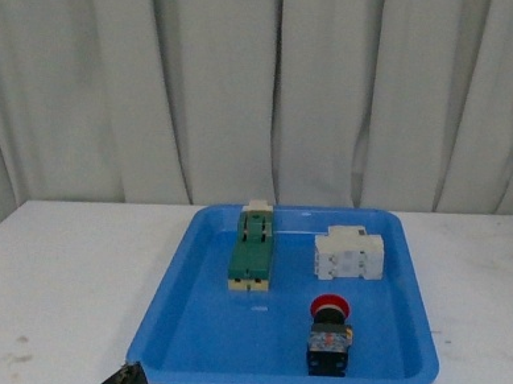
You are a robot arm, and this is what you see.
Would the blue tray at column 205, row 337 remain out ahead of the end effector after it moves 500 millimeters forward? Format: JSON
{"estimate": false}

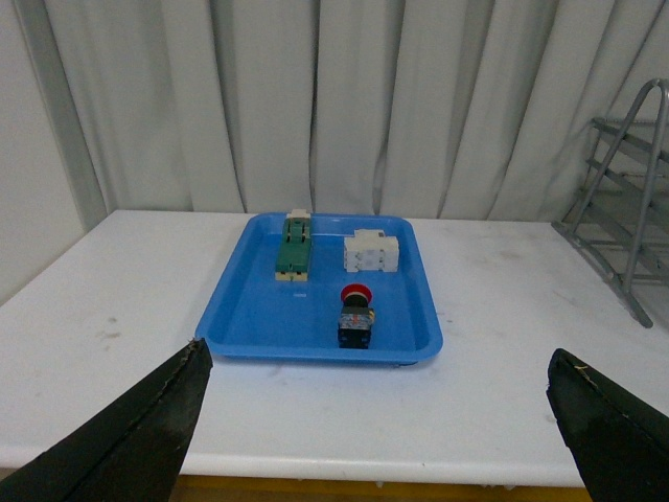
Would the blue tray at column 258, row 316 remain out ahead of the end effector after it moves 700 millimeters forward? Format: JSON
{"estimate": false}

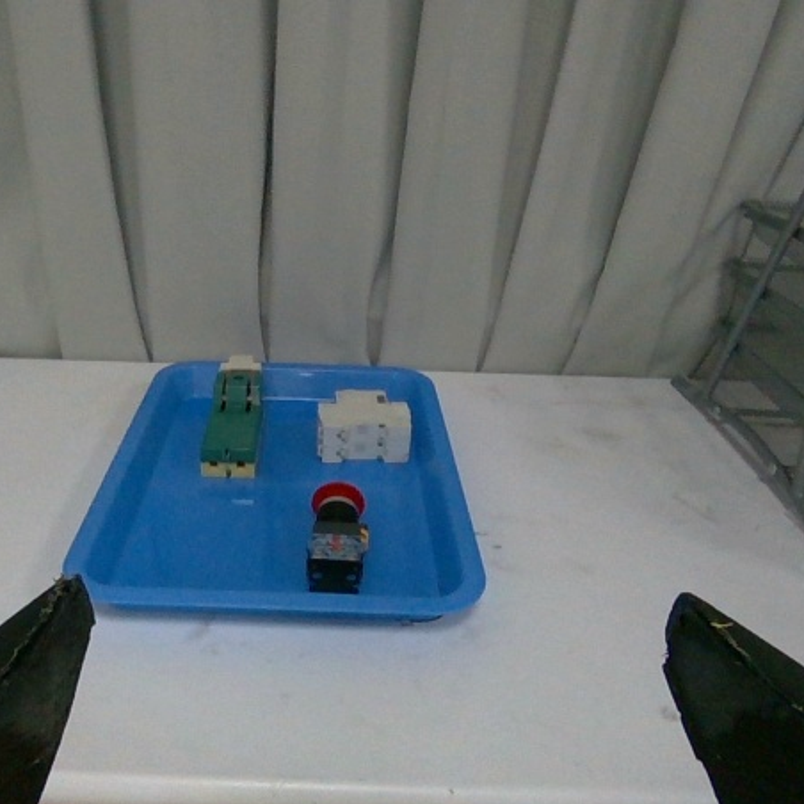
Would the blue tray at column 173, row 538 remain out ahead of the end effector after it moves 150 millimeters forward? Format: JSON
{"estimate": true}

